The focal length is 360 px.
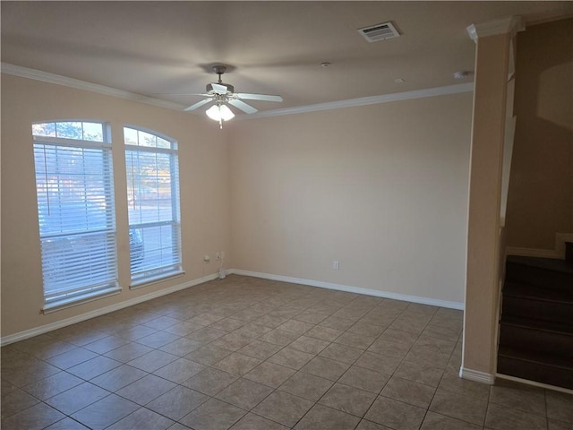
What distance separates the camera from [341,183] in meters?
5.21

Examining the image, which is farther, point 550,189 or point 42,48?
point 550,189

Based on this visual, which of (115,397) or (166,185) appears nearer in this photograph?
(115,397)

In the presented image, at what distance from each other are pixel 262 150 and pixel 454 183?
2.94 meters

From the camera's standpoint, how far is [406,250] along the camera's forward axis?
481 centimetres

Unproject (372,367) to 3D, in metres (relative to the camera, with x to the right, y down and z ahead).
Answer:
(0.75, 1.33, 3.12)

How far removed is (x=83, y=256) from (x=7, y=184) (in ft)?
3.68

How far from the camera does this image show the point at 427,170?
4.59 metres

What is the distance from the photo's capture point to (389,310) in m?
4.51

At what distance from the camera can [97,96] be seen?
4227 mm

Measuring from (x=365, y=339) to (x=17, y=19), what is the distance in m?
3.94

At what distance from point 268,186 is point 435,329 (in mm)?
3254

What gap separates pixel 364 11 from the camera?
7.79 ft

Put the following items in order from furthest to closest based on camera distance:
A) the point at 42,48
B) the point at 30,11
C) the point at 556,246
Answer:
the point at 556,246
the point at 42,48
the point at 30,11

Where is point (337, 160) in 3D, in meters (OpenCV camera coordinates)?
(0.75, -0.79, 5.21)

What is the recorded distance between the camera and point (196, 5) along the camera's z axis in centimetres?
230

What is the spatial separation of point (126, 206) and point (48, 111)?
54.2 inches

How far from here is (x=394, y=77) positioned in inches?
153

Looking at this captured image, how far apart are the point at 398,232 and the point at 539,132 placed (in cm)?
192

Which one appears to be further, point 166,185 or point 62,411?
point 166,185

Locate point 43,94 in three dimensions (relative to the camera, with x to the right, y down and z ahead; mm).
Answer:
(-2549, -1263, 3756)

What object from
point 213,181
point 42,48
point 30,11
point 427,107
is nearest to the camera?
point 30,11

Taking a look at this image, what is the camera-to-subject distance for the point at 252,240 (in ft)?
20.1
